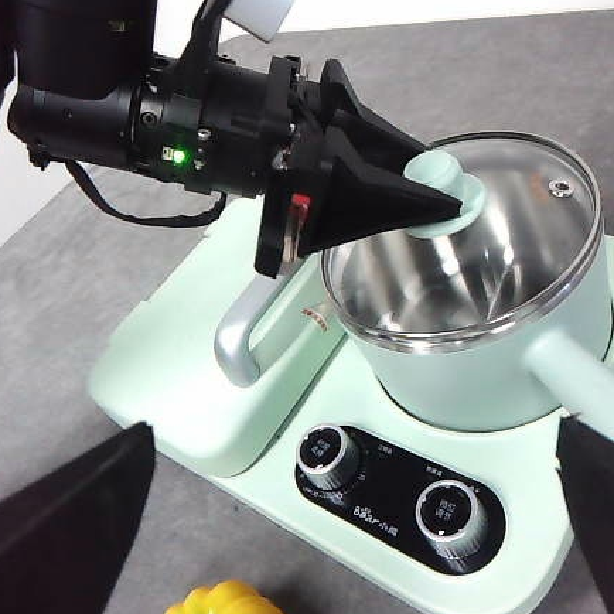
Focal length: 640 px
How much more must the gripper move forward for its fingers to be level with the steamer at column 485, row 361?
173 mm in the pointing direction.
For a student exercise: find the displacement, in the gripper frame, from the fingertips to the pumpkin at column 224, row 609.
It needs 73 mm to the left, 223 mm down and 163 mm forward.
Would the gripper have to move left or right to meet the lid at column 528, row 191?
Going by the photo, right.
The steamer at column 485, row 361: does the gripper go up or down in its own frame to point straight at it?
In the gripper's frame, pointing straight at the steamer at column 485, row 361 requires the gripper to move down.
